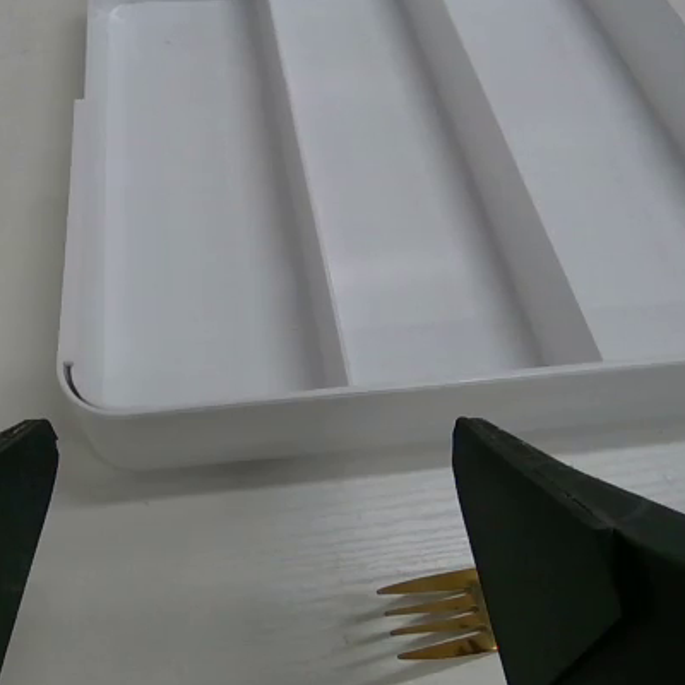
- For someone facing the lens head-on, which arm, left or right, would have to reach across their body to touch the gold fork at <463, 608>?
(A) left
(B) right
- B
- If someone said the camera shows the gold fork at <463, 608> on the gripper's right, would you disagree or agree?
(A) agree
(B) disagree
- A
